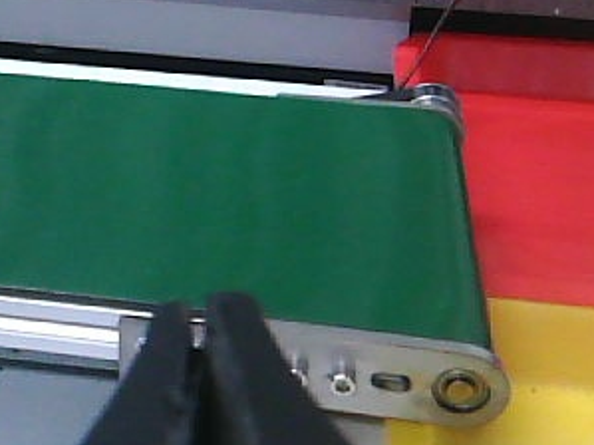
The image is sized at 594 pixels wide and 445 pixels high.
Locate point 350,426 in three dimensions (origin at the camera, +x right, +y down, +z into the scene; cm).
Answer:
(1.6, 6.2, 31.8)

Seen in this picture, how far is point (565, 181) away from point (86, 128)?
0.249 meters

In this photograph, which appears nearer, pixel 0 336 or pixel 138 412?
pixel 138 412

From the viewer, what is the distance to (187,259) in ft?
1.050

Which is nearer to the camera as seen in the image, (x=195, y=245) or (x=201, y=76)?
(x=195, y=245)

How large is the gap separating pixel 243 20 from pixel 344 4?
0.062 m

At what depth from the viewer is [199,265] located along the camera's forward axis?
1.042 feet

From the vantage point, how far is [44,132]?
1.257 ft

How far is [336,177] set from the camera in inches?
14.54

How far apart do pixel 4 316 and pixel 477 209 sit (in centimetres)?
25.5

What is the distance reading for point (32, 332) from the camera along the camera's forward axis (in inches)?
11.89

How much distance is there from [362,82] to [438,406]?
336 mm

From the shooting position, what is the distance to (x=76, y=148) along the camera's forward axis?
0.375 meters

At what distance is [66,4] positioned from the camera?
58.9 cm

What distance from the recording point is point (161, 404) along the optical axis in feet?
0.293

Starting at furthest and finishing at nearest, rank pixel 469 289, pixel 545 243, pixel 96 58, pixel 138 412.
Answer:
1. pixel 96 58
2. pixel 545 243
3. pixel 469 289
4. pixel 138 412

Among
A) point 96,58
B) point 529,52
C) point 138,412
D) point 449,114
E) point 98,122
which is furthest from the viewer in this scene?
point 96,58

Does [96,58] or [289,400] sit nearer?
[289,400]

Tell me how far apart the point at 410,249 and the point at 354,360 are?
0.173ft

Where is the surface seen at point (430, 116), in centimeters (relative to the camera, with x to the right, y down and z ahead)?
(5.5, -4.4, 41.3)

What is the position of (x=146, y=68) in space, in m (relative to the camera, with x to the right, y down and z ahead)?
(-0.095, -0.097, 0.609)

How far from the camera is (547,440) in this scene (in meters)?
0.362

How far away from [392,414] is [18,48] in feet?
1.333
